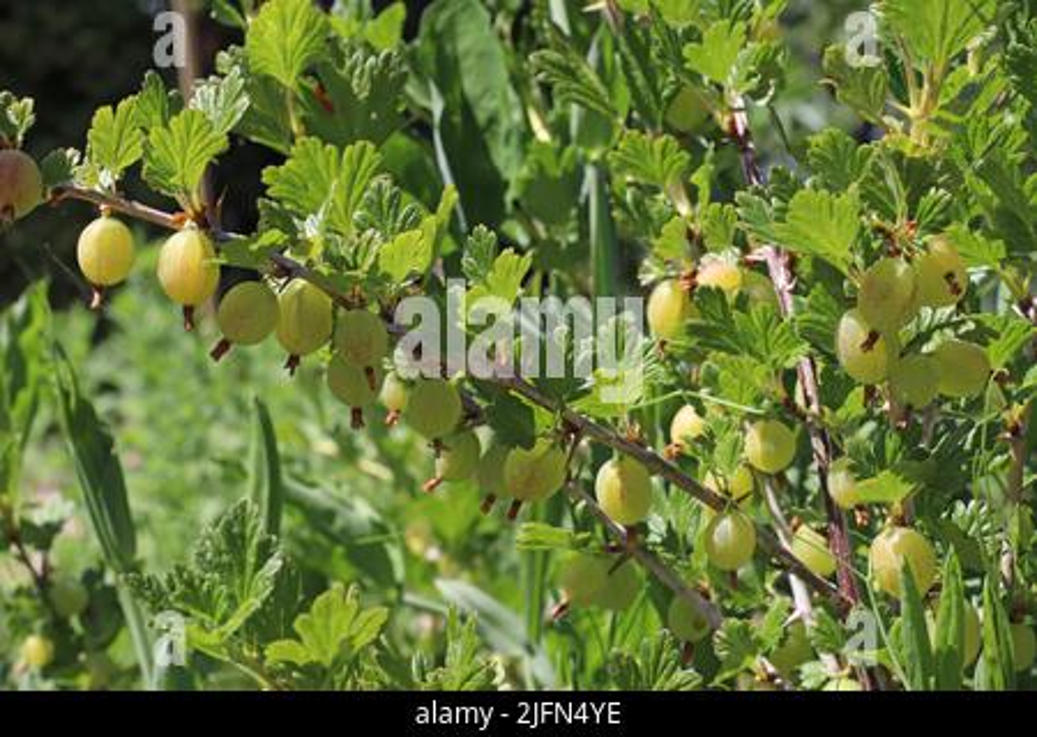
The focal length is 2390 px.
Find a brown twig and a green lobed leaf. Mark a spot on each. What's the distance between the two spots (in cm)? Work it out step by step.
Brown twig: pixel (803, 369), depth ≈ 69.9 cm
Green lobed leaf: pixel (330, 632), depth ≈ 64.3 cm
Difference in the image plane ≈ 15.1 cm
Depth difference = 69.9 − 64.3 = 5.6 cm
Straight-line distance = √(difference in the image plane² + depth difference²) = √(15.1² + 5.6²) = 16.1 cm
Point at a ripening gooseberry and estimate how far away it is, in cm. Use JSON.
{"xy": [303, 318], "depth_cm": 63.3}
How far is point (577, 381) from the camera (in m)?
0.655
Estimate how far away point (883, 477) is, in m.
0.638
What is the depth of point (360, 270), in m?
0.631
